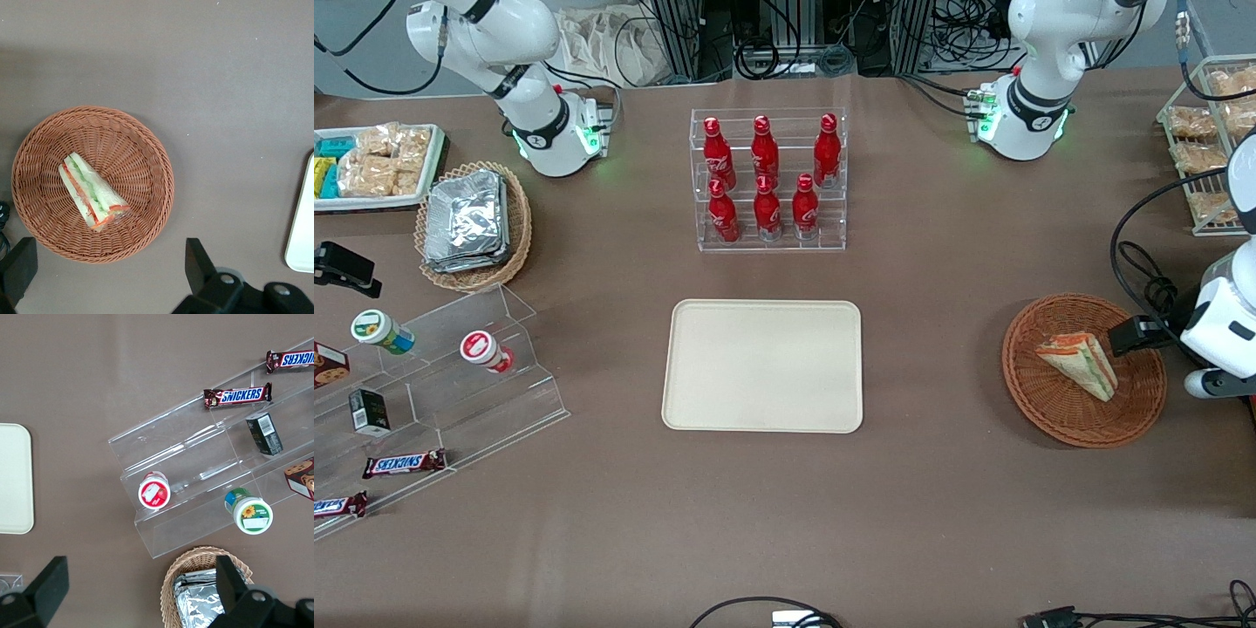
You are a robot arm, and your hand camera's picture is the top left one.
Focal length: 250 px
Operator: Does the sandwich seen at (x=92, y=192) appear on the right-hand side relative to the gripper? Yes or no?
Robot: No.
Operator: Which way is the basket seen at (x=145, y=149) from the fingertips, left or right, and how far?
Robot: 39 mm to the right.
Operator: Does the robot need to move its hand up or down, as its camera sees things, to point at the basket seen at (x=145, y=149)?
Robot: Up.
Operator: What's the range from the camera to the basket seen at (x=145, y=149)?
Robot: 463 mm.
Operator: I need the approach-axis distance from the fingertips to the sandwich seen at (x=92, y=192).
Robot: 244 mm.
